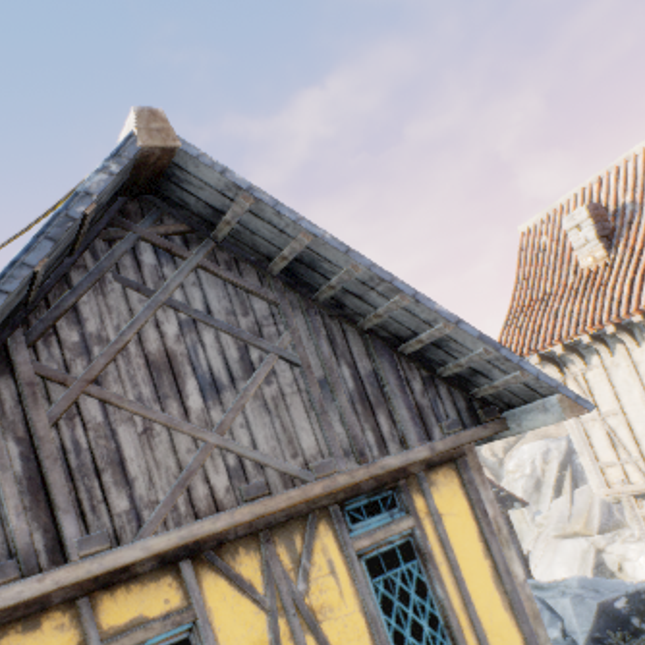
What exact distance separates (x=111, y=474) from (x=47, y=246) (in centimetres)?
158

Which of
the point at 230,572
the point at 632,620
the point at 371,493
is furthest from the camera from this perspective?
the point at 632,620

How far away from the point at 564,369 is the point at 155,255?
9.89m

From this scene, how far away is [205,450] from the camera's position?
450 cm

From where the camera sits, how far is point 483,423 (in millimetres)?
6182

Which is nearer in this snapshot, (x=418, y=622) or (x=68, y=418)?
(x=68, y=418)

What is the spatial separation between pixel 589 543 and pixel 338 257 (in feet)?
138

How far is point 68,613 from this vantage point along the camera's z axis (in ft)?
12.4

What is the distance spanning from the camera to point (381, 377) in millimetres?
5748

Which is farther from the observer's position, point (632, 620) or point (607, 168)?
point (632, 620)

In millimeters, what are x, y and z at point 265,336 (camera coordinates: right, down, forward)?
(-512, 138, 5245)

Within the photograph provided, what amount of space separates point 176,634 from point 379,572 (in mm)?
1902

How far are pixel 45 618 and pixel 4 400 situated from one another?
4.88ft

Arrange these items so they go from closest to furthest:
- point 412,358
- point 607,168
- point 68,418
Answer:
point 68,418 → point 412,358 → point 607,168

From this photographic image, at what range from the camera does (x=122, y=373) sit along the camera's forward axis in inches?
174

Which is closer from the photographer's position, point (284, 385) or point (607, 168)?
point (284, 385)

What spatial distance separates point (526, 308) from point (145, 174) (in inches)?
414

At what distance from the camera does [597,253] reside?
41.5 feet

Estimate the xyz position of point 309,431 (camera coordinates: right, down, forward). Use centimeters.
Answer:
(-13, 92, 511)

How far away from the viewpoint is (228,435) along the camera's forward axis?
4.69 metres

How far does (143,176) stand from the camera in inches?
191

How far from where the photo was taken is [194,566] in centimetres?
437

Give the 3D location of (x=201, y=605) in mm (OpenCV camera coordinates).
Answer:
(-895, 2084, 4247)
